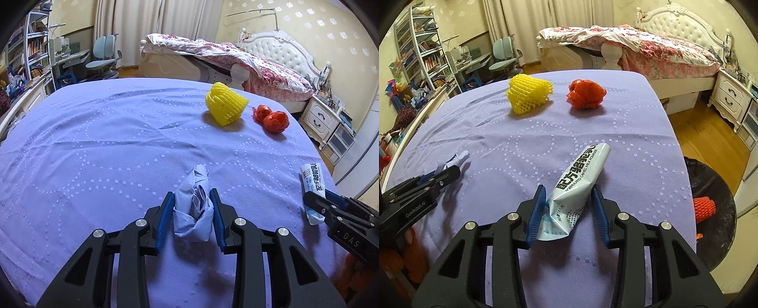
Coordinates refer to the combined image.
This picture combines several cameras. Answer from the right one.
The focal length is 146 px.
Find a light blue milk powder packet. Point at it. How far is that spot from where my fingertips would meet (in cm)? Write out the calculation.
Where the fingertips would meet: pixel (570, 193), depth ≈ 12.9 cm
Light blue milk powder packet: pixel (580, 180), depth ≈ 10.6 cm
Ahead = object depth − fingertip depth = 10.6 − 12.9 = -2.3 cm
Right of the fingertips ≈ 0.7 cm
Down from the fingertips ≈ -1.7 cm
Total distance = √(ahead² + right² + down²) = √((-2.3)² + 0.7² + (-1.7)²) = 2.9 cm
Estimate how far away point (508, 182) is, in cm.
15.0
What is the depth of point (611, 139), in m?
0.168
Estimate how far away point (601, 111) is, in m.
0.207
